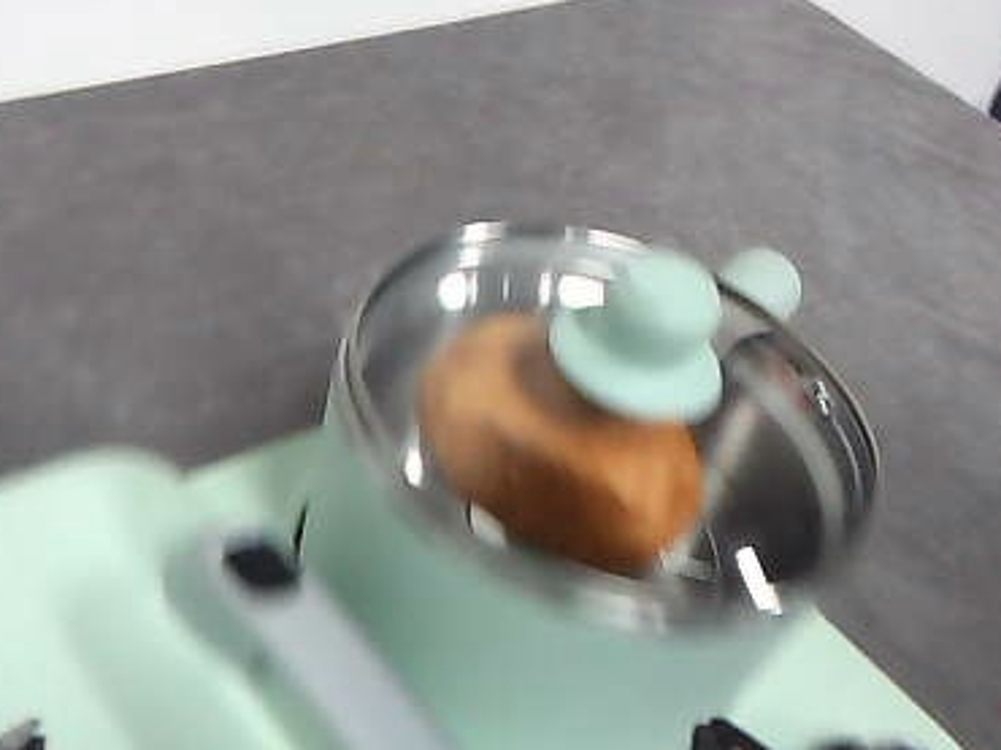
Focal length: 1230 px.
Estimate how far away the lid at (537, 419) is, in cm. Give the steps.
True size ≈ 15.7 cm
Edge pixels: (345, 397), (874, 458)
Size in pixels = √((874 - 345)² + (458 - 397)²) = 533 px
Depth = focal length × true size / size in pixels = 1230 × 15.7 / 533 = 36.2 cm
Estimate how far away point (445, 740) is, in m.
0.280
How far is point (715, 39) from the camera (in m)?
0.876
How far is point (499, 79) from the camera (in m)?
0.770
